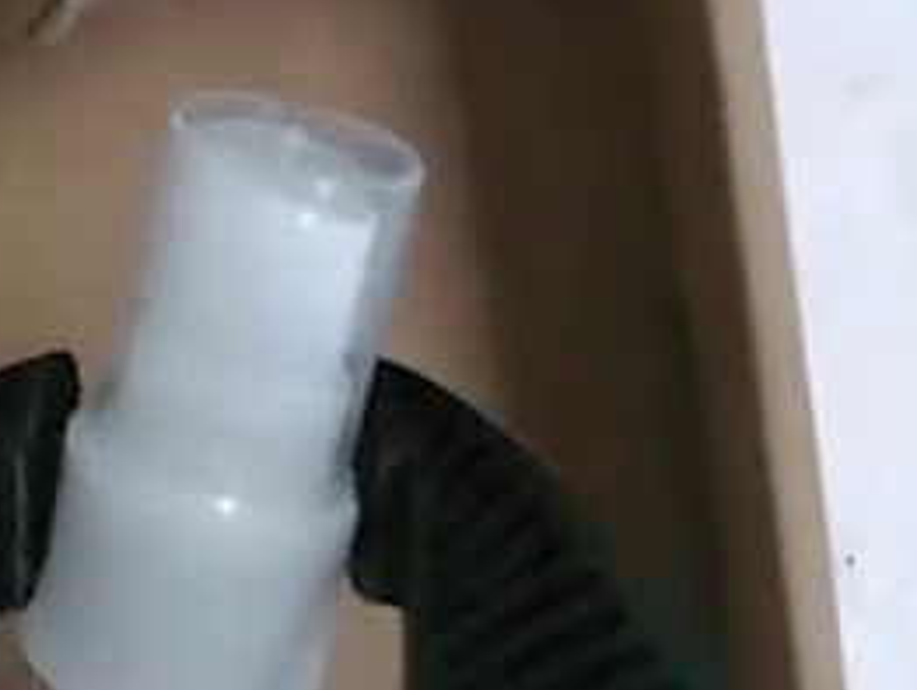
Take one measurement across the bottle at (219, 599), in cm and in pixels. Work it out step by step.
Actual span ≈ 2.4 cm
Endpoints: (44, 577), (335, 615)
Span in pixels = √((335 - 44)² + (615 - 577)²) = 293 px
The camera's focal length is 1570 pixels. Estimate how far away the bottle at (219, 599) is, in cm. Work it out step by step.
Depth = focal length · actual span / span in pixels = 1570 · 2.4 / 293 = 12.9 cm
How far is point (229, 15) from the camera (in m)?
0.193
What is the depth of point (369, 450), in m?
0.129
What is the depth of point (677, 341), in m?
0.193
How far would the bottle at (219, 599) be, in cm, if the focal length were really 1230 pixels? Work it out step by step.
Depth = focal length · actual span / span in pixels = 1230 · 2.4 / 293 = 10.1 cm
